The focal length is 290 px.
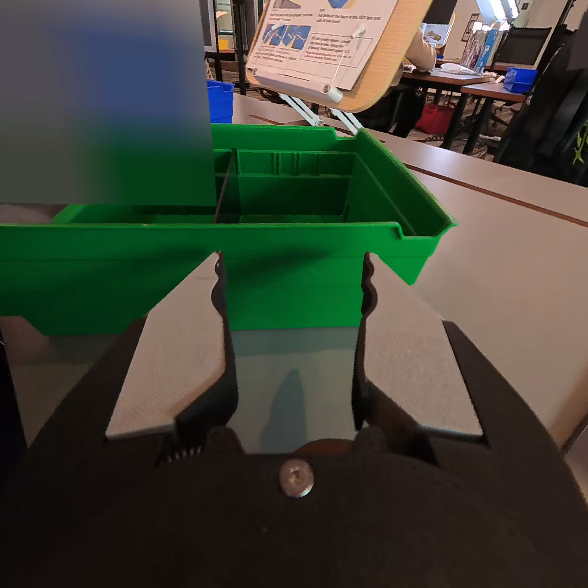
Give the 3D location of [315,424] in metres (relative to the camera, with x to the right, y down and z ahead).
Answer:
(0.013, 0.078, 0.178)

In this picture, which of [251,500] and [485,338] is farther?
[485,338]

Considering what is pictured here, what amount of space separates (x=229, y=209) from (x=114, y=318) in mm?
140

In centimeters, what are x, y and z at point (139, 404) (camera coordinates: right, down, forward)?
(-3.5, 2.5, 6.7)

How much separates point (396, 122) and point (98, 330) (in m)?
2.655

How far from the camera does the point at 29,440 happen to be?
0.167m

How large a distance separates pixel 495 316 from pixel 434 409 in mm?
232

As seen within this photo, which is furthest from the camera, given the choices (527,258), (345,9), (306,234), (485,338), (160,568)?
(345,9)

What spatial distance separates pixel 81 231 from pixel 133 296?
0.173 feet

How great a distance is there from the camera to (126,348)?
81mm

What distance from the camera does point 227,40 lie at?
9.555ft

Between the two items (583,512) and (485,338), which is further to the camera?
(485,338)

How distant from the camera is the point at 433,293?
0.268 metres

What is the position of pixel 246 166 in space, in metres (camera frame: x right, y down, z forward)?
(-0.054, -0.147, 0.323)

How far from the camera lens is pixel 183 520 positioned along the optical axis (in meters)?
0.047

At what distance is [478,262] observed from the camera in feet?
1.009

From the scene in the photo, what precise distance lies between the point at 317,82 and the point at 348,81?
49 mm

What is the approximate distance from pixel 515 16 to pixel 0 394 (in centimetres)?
320.3

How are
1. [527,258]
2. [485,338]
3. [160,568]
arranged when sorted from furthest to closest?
[527,258], [485,338], [160,568]

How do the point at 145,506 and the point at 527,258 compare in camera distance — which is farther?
the point at 527,258

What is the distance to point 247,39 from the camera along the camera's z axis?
43.20 inches

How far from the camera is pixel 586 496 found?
0.154 m

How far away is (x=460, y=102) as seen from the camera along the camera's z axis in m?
2.078
